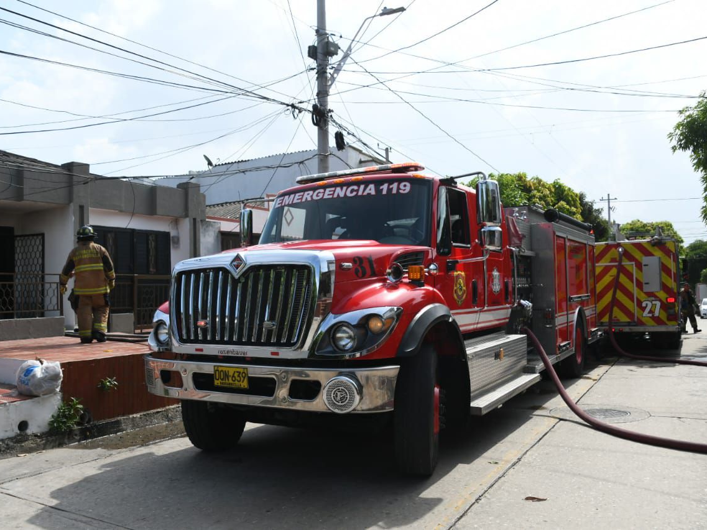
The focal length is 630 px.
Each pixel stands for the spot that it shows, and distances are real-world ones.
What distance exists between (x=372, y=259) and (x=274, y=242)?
163cm

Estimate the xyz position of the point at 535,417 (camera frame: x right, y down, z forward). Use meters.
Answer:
(2.03, 1.71, 7.06)

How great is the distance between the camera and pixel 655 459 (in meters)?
5.32

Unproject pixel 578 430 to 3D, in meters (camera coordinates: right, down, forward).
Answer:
(2.27, 1.67, 6.36)

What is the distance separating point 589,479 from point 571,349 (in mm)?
4649

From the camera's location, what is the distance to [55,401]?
5.87 meters

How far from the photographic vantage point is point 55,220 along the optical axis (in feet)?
48.7

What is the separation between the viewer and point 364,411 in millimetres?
4045

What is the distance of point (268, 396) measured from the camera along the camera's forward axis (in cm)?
429

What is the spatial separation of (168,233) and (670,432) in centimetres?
1419

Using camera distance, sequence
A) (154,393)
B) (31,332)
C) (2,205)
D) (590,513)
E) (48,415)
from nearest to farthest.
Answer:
(590,513)
(154,393)
(48,415)
(31,332)
(2,205)

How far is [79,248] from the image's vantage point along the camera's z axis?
830cm

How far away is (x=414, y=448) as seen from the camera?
14.5 feet

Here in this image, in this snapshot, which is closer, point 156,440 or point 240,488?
point 240,488

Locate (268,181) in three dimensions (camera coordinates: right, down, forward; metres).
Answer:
(-4.20, -4.14, 31.01)

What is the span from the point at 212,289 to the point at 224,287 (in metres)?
0.11

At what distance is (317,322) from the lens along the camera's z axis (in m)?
4.24

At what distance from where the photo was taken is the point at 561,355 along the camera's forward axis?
855 cm

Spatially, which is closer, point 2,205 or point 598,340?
point 598,340

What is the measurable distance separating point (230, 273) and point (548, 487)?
110 inches

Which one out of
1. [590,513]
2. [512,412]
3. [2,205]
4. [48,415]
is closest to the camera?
[590,513]

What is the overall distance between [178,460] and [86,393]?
1.48m
